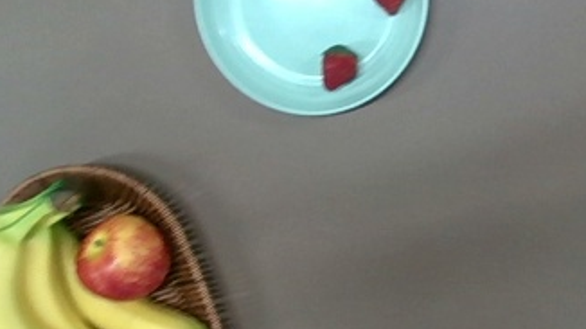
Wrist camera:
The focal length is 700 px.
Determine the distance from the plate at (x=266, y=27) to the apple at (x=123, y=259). It's about 230 millimeters.
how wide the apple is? 72 millimeters
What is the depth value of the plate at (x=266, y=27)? 603 millimeters or so.
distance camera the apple The camera is 583 millimeters from the apple.
